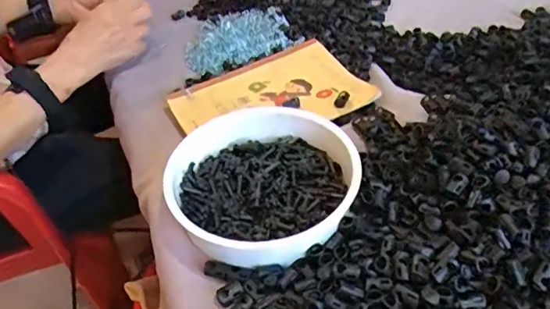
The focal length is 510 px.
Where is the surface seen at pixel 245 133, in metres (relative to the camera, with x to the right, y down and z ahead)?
(-0.029, -0.021, 0.498)

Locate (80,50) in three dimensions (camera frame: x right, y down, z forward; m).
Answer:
(-0.233, -0.125, 0.607)

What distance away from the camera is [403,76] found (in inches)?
23.58

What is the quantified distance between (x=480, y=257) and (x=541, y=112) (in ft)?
0.572

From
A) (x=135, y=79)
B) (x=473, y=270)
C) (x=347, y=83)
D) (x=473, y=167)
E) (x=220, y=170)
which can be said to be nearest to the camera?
(x=473, y=270)

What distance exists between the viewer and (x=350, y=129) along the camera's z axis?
526 millimetres

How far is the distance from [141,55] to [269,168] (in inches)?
12.45

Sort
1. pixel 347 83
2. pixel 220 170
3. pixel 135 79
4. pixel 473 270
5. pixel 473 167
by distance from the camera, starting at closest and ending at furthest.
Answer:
1. pixel 473 270
2. pixel 473 167
3. pixel 220 170
4. pixel 347 83
5. pixel 135 79

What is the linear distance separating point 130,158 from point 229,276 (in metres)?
0.224

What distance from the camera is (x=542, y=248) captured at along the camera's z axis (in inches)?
14.66

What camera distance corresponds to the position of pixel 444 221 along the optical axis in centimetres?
39.7

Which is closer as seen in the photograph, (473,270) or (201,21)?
(473,270)

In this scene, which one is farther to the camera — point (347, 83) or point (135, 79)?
point (135, 79)

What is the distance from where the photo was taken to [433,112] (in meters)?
0.521

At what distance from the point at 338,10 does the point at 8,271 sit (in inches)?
23.29

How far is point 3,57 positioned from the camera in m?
0.742

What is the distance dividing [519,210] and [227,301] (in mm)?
230

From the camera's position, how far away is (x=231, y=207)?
0.437 m

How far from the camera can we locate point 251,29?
67.2 cm

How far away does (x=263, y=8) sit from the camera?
0.705 metres

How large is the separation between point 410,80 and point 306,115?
0.177 m

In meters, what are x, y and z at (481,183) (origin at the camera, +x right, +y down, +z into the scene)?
(0.163, 0.023, 0.400)

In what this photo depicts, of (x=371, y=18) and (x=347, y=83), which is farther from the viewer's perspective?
(x=371, y=18)
